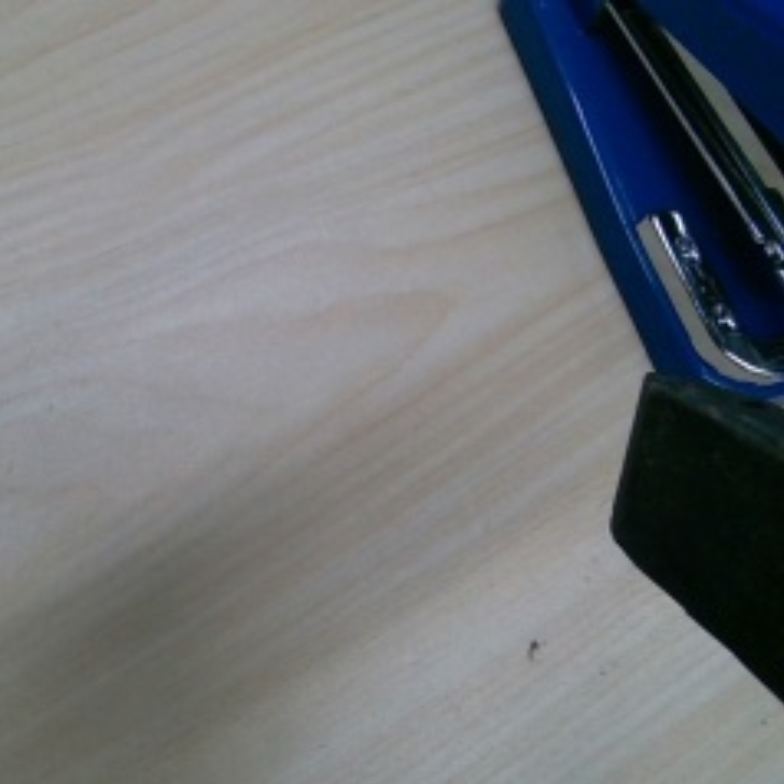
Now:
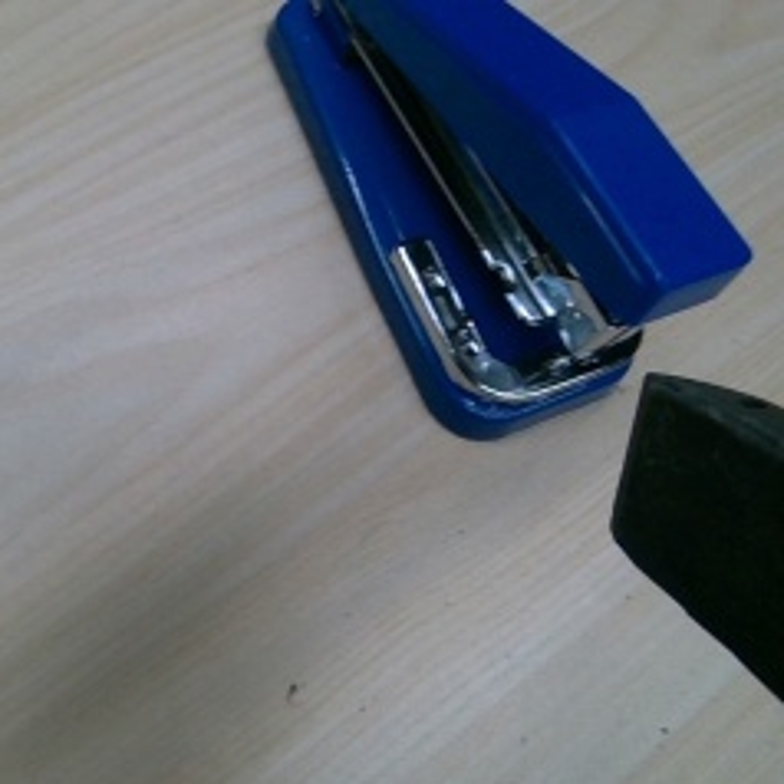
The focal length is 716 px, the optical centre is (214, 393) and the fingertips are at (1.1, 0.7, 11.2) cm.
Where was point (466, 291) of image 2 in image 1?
[718, 266]
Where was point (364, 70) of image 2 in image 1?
[616, 36]
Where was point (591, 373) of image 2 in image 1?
out of view
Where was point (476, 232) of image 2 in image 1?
[742, 205]
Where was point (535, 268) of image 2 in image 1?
out of view
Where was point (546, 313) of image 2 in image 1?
out of view
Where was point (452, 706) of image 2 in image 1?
[693, 679]
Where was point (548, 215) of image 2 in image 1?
out of view
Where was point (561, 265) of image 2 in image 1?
out of view
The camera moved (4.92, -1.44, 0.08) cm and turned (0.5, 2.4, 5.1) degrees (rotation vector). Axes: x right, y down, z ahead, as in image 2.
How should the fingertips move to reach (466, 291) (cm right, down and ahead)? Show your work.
Match in image 1: (718, 266)
Lens distortion: small
Corrected for the turn = (718, 266) rotated by (-0.5, -2.4, -5.1) degrees = (661, 234)
Disparity in x = 661 - 466 = 195 px
Pixels from centre = 661 - 214 = 447 px
Depth = (focal length * move right - pixels from centre * move ahead) / disparity = (716 * 4.92 - 447 * 0.08) / 195 = (3522.72 - 35.76) / 195 = 3486.96 / 195 = 17.9 cm
Right of the camera = (x - centre x) * depth / focal length = (466 - 214) * 17.9 / 716 = 6.3 cm
Down from the camera = (y - centre y) * depth / focal length = (291 - 393) * 17.9 / 716 = -2.5 cm
From the fingertips = (right, down, depth) - fingertips = (6.3, -2.5, 17.9) - (1.1, 0.7, 11.2) = (5.2, -3.2, 6.7) cm
Is that point where the fingertips would close? no
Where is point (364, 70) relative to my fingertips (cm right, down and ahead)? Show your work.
Match in image 1: (616, 36)
Lens distortion: small
Corrected for the turn = (616, 36) rotated by (-0.5, -2.4, -5.1) degrees = (544, 19)
Disparity in x = 544 - 364 = 180 px
Pixels from centre = 544 - 214 = 330 px
Depth = (focal length * move right - pixels from centre * move ahead) / disparity = (716 * 4.92 - 330 * 0.08) / 180 = (3522.72 - 26.4) / 180 = 3496.32 / 180 = 19.4 cm
Right of the camera = (x - centre x) * depth / focal length = (364 - 214) * 19.4 / 716 = 4.1 cm
Down from the camera = (y - centre y) * depth / focal length = (70 - 393) * 19.4 / 716 = -8.8 cm
From the fingertips = (right, down, depth) - fingertips = (4.1, -8.8, 19.4) - (1.1, 0.7, 11.2) = (3.0, -9.5, 8.2) cm
Is that point where the fingertips would close? no
